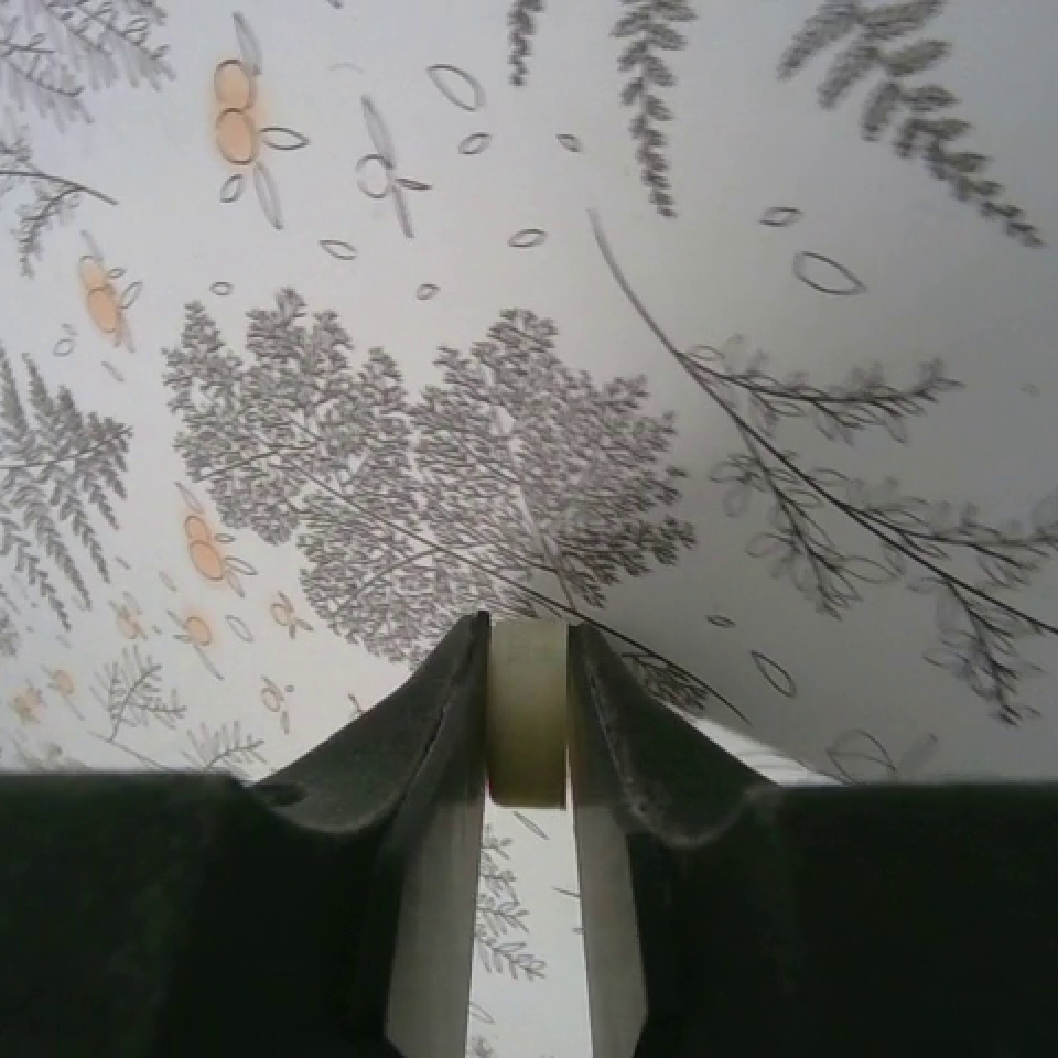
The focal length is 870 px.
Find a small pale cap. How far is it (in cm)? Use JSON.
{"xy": [530, 717], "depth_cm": 13.5}
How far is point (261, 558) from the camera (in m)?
0.19
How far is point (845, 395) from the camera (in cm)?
11.1
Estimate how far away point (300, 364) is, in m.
0.16
